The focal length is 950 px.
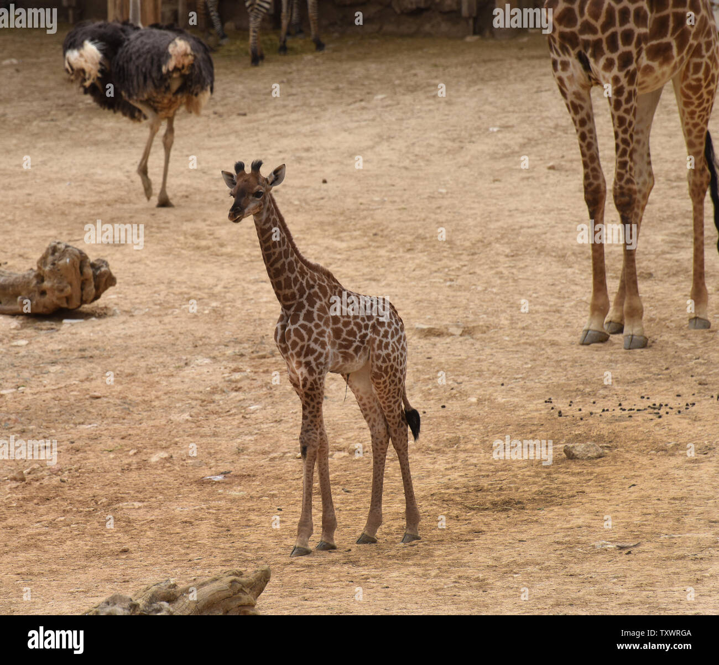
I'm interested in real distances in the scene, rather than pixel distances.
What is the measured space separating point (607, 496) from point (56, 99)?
1413cm

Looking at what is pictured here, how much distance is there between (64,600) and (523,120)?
1125cm

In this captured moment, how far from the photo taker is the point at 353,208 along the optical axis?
1159 centimetres

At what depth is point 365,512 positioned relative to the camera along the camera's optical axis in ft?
17.7

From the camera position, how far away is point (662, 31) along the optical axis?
7.36 metres

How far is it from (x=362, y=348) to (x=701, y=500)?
1961 mm

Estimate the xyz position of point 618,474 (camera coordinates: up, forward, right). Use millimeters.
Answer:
(-832, 5539, 1510)

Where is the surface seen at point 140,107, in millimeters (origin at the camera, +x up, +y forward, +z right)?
(2735, 11539, -2661)

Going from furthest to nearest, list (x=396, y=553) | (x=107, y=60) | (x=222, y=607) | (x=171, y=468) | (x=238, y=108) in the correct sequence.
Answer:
(x=238, y=108) > (x=107, y=60) > (x=171, y=468) > (x=396, y=553) > (x=222, y=607)

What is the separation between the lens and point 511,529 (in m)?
4.92

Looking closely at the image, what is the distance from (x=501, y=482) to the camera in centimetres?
560

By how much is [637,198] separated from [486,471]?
3265mm

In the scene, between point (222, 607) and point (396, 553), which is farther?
point (396, 553)

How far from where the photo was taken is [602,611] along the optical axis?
367cm

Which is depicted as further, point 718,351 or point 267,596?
point 718,351

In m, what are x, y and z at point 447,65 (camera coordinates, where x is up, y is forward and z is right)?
(4.79, 17.03, 1.57)

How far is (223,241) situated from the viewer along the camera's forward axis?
10625 mm

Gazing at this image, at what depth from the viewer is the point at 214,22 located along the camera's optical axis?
19328 millimetres

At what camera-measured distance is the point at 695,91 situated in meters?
7.86

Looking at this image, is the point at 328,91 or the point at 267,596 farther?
the point at 328,91

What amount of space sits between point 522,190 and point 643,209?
150 inches

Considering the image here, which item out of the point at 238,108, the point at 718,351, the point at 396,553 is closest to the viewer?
the point at 396,553

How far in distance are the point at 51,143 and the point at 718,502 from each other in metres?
12.4
